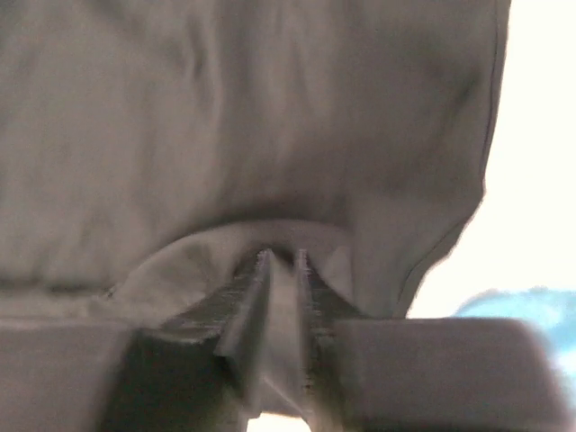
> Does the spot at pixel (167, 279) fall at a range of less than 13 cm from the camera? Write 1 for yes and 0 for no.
0
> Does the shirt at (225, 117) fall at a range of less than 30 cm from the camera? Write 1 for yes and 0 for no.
1
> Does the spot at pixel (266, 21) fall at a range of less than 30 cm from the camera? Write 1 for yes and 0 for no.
1
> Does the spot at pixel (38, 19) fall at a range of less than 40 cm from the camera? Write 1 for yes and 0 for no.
1
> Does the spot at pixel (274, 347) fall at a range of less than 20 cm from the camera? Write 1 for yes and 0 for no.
0
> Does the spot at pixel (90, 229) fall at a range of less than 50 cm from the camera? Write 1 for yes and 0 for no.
1
